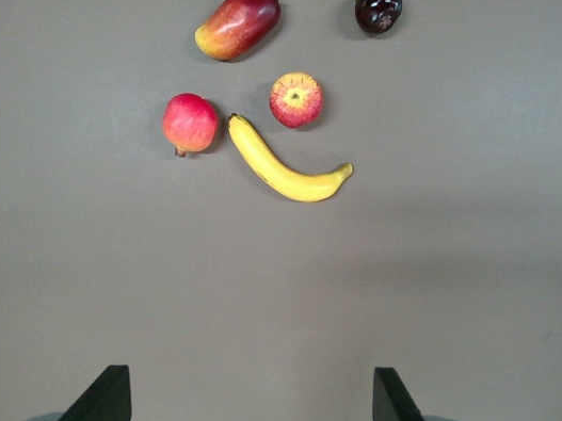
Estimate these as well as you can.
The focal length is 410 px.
Please tell me the depth of the long yellow banana as seen from the camera. (in centimeters)
Answer:
59.3 centimeters
The long yellow banana — how much sideways and how much up or down to line up, in centimeters?
Answer:
right by 3.7 centimeters and up by 9.1 centimeters
